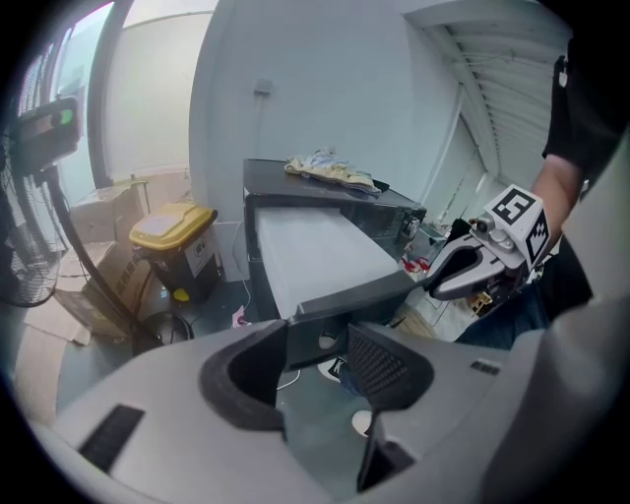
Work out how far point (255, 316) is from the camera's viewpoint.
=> about 85.9 centimeters
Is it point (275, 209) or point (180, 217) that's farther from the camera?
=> point (180, 217)
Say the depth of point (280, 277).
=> about 13.3 centimeters
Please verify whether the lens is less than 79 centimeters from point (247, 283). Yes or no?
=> no
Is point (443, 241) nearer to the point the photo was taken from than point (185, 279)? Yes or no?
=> no
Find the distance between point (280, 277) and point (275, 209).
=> about 15.8 centimeters
